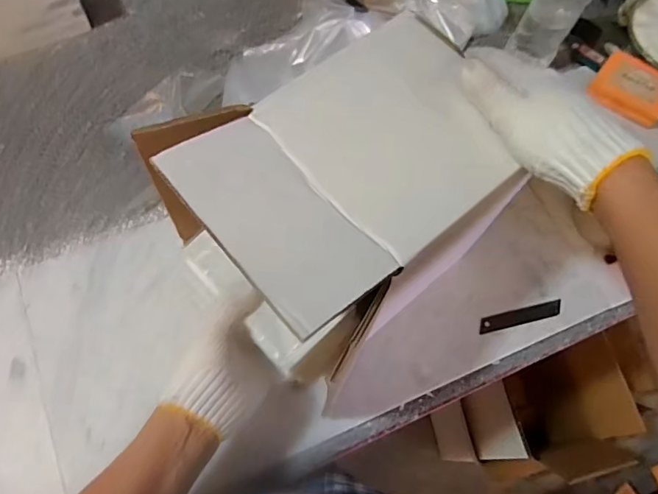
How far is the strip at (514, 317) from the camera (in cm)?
52.3
